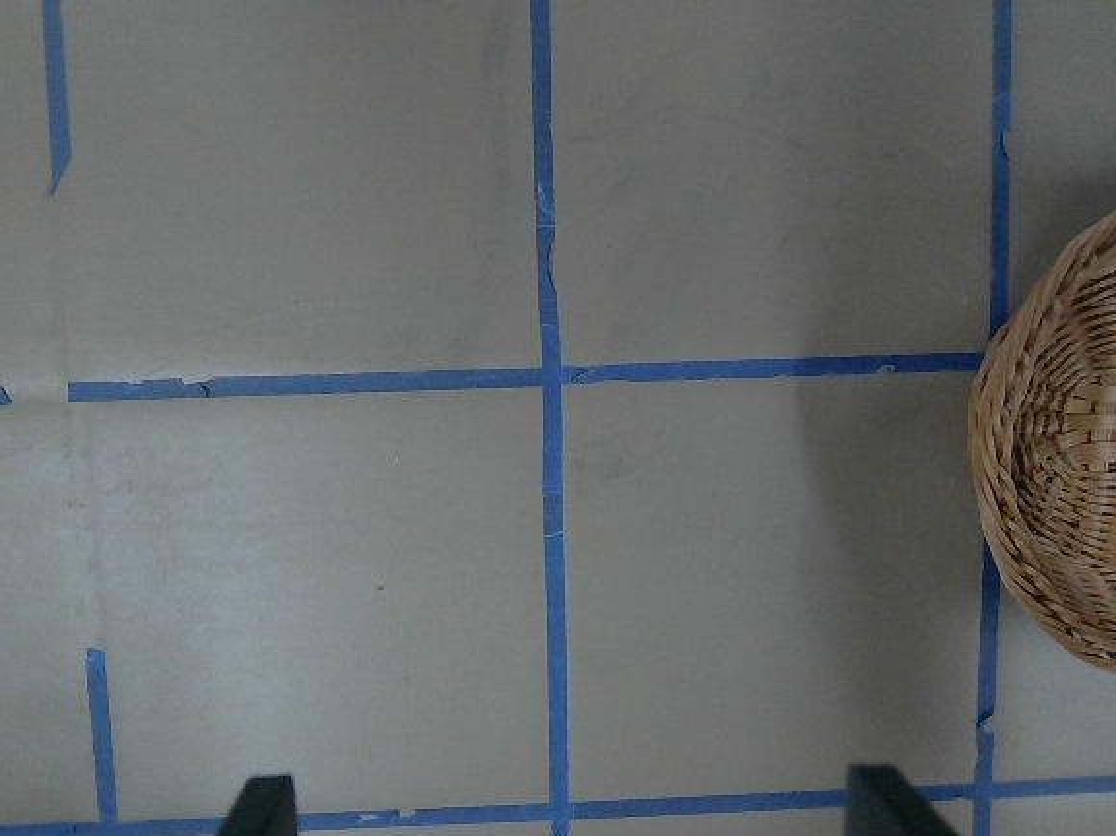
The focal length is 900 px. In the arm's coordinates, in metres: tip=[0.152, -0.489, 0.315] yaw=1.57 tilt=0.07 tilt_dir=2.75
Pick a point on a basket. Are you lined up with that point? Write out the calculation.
Basket: at (1045, 388)
Going straight down, the gripper lands at: (507, 549)
Gap right in the image ≈ 0.275 m
Gap up in the image ≈ 0.078 m
Image right, in the arm's axes = (cos(yaw), sin(yaw)) = (cos(1.57), sin(1.57)) = (0.001, 1.000)
Image up, in the arm's axes = (-sin(yaw), cos(yaw)) = (-1.000, 0.001)
Move = gap right × image right + gap up × image up = 0.275 × (0.001, 1.000) + 0.078 × (-1.000, 0.001) = (-0.078, 0.275) m
New position = tip + move = (0.152, -0.489) + (-0.078, 0.275) = (0.074, -0.214) m
Distance to move = √((-0.078)² + 0.275²) = 0.286 m
Lined up (within 0.02 m)? 0.286 ≥ 0.02, so no
